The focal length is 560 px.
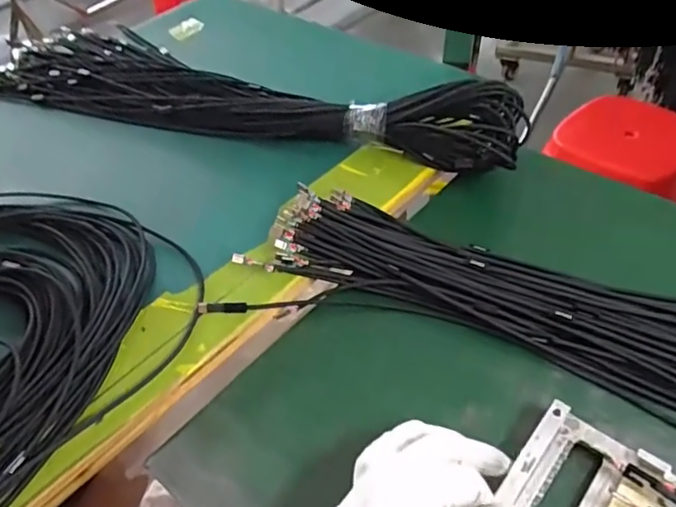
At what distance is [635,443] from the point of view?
39.8 centimetres

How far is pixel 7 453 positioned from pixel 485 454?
1.086ft

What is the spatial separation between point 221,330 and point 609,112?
43.88 inches

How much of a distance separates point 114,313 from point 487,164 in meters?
0.382

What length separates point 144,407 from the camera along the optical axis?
16.61 inches

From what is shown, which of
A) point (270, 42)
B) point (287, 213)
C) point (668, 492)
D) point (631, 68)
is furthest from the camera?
point (631, 68)

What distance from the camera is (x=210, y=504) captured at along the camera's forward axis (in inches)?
14.84

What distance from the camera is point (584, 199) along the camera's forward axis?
0.675 metres

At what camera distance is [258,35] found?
3.010 feet

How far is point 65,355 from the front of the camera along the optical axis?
1.412 feet

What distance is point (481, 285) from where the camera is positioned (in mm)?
472

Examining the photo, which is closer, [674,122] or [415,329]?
[415,329]

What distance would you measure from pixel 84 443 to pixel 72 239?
0.692 feet

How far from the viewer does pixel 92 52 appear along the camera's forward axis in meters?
0.784

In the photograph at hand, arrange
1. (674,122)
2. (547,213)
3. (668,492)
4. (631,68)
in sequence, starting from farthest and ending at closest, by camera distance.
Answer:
(631,68), (674,122), (547,213), (668,492)

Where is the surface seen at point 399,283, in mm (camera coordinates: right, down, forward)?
(53, 26, 480)

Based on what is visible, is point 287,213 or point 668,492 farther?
point 287,213

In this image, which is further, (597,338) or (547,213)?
(547,213)

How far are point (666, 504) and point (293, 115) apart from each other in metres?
0.514

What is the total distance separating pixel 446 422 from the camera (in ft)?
1.386

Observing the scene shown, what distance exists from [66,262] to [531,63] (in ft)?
6.223

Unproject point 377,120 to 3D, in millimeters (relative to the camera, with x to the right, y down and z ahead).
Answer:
(42, -140, 591)

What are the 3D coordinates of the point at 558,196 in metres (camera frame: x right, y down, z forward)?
(0.265, -0.068, 0.685)
